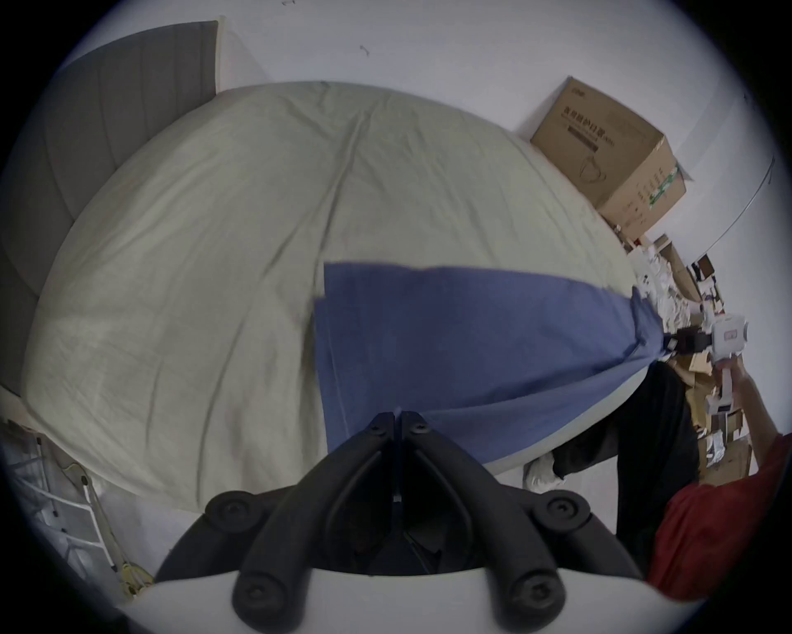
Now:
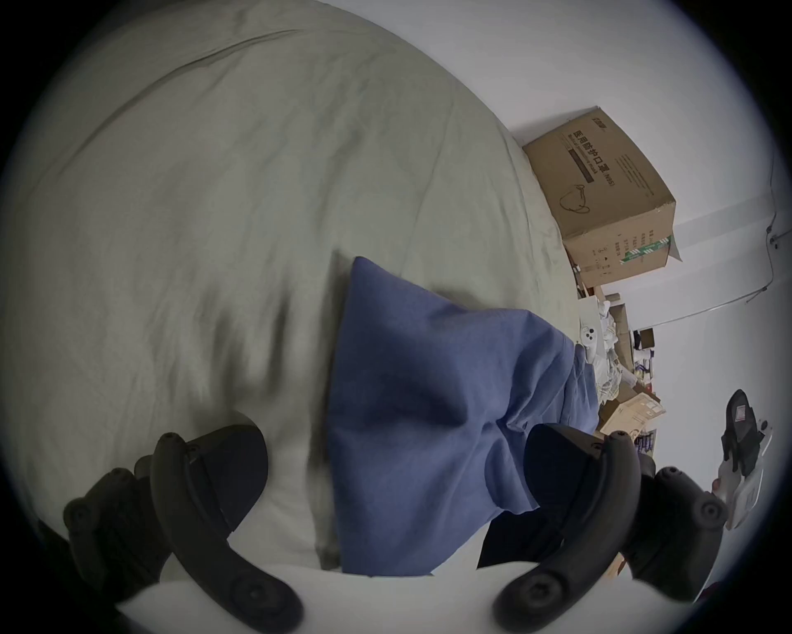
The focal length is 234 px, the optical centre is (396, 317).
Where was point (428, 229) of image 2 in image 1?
[525, 247]
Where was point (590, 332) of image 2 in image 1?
[646, 278]
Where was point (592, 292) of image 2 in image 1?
[638, 243]
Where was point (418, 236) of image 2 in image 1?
[523, 253]
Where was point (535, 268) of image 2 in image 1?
[583, 245]
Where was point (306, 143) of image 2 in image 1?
[459, 220]
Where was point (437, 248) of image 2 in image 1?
[533, 255]
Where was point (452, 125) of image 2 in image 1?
[493, 166]
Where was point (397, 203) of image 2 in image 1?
[508, 239]
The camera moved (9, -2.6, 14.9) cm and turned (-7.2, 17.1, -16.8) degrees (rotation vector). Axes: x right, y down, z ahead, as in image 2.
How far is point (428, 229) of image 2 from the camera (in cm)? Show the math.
Same point in image 1: (525, 247)
Lens distortion: too large to triangulate
Depth by eye ≈ 16.3 cm
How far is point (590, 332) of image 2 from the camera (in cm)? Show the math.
Same point in image 1: (646, 278)
Lens distortion: too large to triangulate
Depth by eye ≈ 53.9 cm
